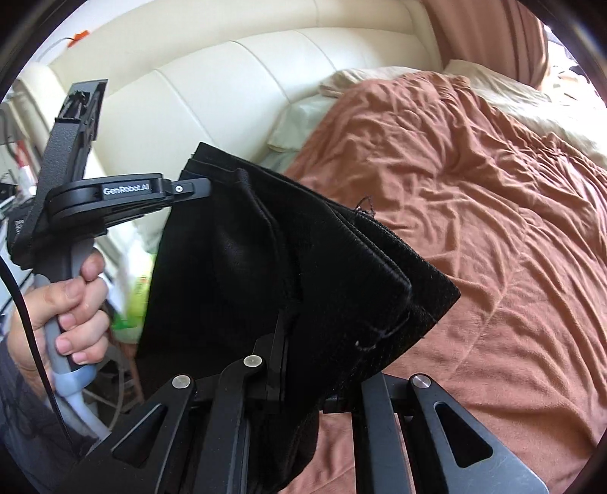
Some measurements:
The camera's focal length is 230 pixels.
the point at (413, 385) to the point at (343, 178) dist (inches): 12
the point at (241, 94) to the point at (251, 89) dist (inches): 1
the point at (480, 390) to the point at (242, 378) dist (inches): 8
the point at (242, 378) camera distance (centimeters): 7
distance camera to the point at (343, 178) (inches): 13
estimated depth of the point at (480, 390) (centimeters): 15
